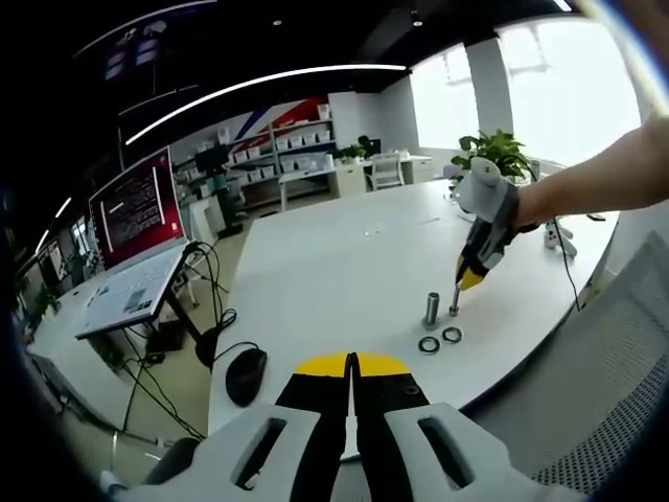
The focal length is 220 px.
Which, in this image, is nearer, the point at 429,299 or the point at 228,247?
the point at 429,299

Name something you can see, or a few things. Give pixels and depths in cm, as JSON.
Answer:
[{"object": "stud", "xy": [432, 309], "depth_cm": 33.9}]

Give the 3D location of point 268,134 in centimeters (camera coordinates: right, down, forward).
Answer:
(-197.8, -294.6, 462.6)

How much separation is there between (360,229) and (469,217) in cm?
43.3

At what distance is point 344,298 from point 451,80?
394.6cm

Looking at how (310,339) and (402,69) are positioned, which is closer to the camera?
(310,339)

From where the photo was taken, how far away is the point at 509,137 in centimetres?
72.1

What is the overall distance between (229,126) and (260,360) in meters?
5.984

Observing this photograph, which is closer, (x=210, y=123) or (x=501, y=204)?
(x=501, y=204)

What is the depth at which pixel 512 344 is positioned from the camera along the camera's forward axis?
10.71 inches

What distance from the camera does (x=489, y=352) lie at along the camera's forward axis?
0.276m

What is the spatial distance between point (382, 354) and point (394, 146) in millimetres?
5535

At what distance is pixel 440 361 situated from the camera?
291 millimetres

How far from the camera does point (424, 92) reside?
3242 mm

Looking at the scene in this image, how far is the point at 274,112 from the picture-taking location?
14.696ft

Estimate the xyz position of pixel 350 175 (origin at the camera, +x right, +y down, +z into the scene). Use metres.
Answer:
(0.032, -1.136, 3.052)

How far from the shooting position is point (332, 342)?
36.5 centimetres

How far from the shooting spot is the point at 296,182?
188.14 inches
